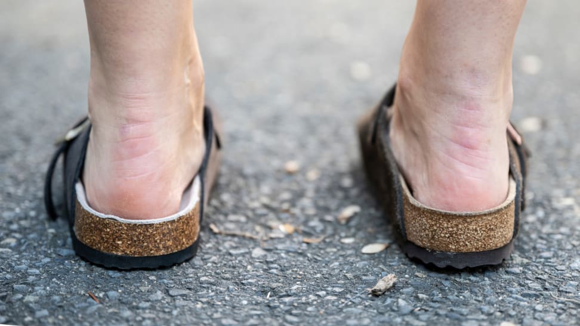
Estimate how far from the lens the metal buckle seen at column 73, row 132 is. Use mm.
524mm.
